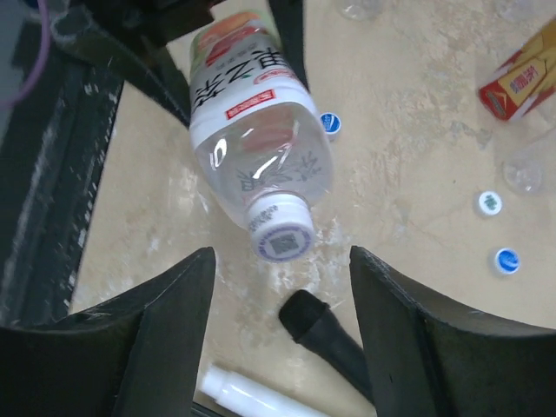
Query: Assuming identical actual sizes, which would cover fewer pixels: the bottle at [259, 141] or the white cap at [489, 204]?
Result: the white cap
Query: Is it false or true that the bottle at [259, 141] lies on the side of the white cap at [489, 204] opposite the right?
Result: true
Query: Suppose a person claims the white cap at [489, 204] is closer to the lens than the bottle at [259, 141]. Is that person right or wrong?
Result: wrong
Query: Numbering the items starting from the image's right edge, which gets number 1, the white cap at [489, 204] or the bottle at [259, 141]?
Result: the white cap
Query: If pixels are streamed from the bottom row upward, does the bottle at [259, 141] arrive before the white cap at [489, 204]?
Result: no
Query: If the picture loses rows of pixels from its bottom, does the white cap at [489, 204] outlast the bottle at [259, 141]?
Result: no
